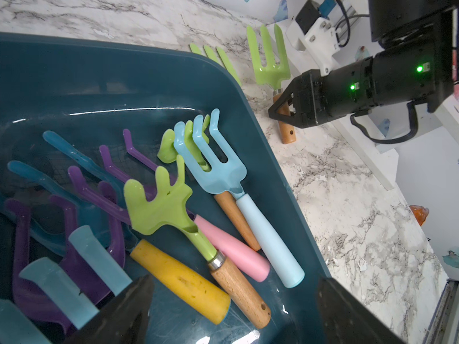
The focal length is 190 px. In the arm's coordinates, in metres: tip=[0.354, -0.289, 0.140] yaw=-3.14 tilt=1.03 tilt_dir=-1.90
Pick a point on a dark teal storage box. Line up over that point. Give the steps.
Dark teal storage box: at (34, 79)
Where the gripper would land: (182, 283)
Error right in the image ≈ -0.144 m
Error up in the image ≈ 0.139 m
Image right, in the arm's axes = (cos(yaw), sin(yaw)) = (cos(-3.14), sin(-3.14)) = (-1.000, -0.002)
Image up, in the arm's axes = (-sin(yaw), cos(yaw)) = (0.002, -1.000)
Move = error right × image right + error up × image up = -0.144 × (-1.000, -0.002) + 0.139 × (0.002, -1.000) = (0.144, -0.139) m
Target = tip + move = (0.354, -0.289) + (0.144, -0.139) = (0.498, -0.428) m
Distance to move = √(0.144² + (-0.139)²) = 0.200 m
Lined up to begin with (within 0.02 m)? 0.200 ≥ 0.02, so no
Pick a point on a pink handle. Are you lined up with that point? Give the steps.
Pink handle: at (253, 264)
Where the gripper would land: (182, 283)
Error right in the image ≈ 0.077 m
Error up in the image ≈ 0.018 m
Image right, in the arm's axes = (cos(yaw), sin(yaw)) = (cos(-3.14), sin(-3.14)) = (-1.000, -0.002)
Image up, in the arm's axes = (-sin(yaw), cos(yaw)) = (0.002, -1.000)
Move = error right × image right + error up × image up = 0.077 × (-1.000, -0.002) + 0.018 × (0.002, -1.000) = (-0.077, -0.018) m
Target = tip + move = (0.354, -0.289) + (-0.077, -0.018) = (0.277, -0.307) m
Distance to move = √((-0.077)² + (-0.018)²) = 0.079 m
Lined up (within 0.02 m)? 0.079 ≥ 0.02, so no
